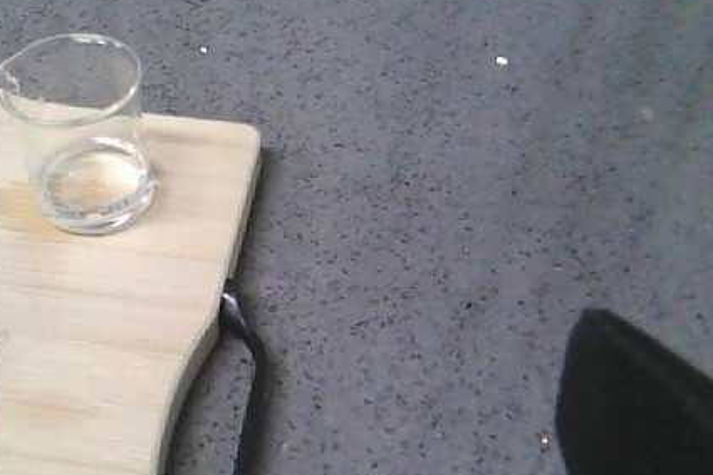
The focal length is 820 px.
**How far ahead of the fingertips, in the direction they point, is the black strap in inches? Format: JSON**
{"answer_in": 5.9}

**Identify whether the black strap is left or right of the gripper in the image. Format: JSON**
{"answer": "left"}

